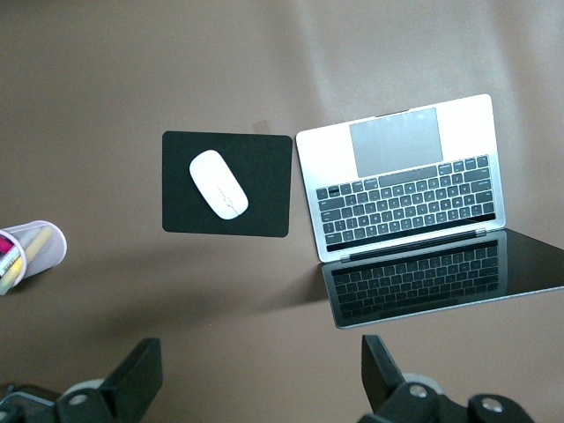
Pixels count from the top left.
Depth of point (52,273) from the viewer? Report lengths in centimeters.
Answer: 57.1 cm
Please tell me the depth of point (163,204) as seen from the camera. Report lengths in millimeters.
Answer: 550 mm
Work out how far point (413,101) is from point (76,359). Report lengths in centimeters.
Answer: 70.6 cm
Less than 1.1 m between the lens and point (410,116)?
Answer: Yes
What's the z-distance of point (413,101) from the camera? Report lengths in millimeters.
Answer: 521 mm
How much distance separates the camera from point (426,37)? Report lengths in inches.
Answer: 20.0 in
